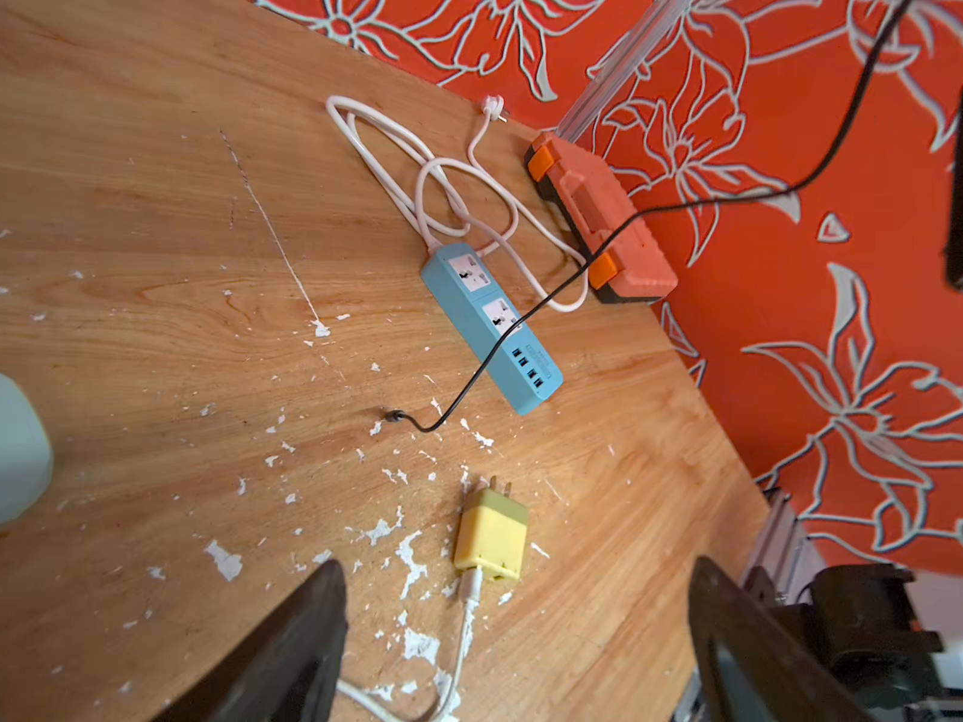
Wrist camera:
the blue power strip est. width (millimetres): 57
the blue power strip span (millimetres): 156
the yellow charger depth value (millimetres): 258
